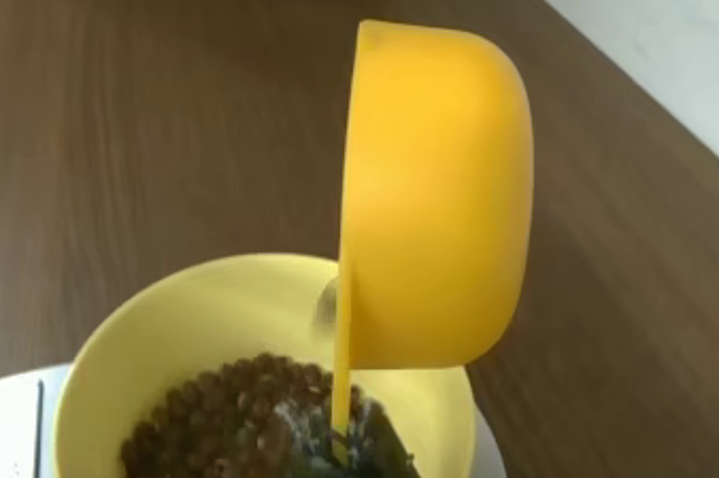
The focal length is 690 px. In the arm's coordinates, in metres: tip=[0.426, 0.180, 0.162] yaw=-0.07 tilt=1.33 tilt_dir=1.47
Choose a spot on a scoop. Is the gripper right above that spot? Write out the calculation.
Scoop: at (437, 194)
Where the gripper would land: (352, 447)
Offset right in the image ≈ 0.009 m
Offset up in the image ≈ 0.026 m
Image right, in the arm's axes = (cos(yaw), sin(yaw)) = (cos(-0.07), sin(-0.07)) = (0.998, -0.070)
Image up, in the arm's axes = (-sin(yaw), cos(yaw)) = (0.070, 0.998)
Move = offset right × image right + offset up × image up = 0.009 × (0.998, -0.070) + 0.026 × (0.070, 0.998) = (0.011, 0.025) m
New position = tip + move = (0.426, 0.180) + (0.011, 0.025) = (0.437, 0.205) m
Distance to move = √(0.011² + 0.025²) = 0.027 m
Lined up (within 0.02 m)? 0.027 ≥ 0.02, so no
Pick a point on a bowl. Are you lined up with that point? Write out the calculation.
Bowl: at (224, 313)
Where the gripper would land: (352, 447)
Offset right in the image ≈ -0.036 m
Offset up in the image ≈ 0.113 m
Image right, in the arm's axes = (cos(yaw), sin(yaw)) = (cos(-0.07), sin(-0.07)) = (0.998, -0.070)
Image up, in the arm's axes = (-sin(yaw), cos(yaw)) = (0.070, 0.998)
Move = offset right × image right + offset up × image up = -0.036 × (0.998, -0.070) + 0.113 × (0.070, 0.998) = (-0.028, 0.115) m
New position = tip + move = (0.426, 0.180) + (-0.028, 0.115) = (0.398, 0.295) m
Distance to move = √((-0.028)² + 0.115²) = 0.118 m
Lined up (within 0.02 m)? 0.118 ≥ 0.02, so no
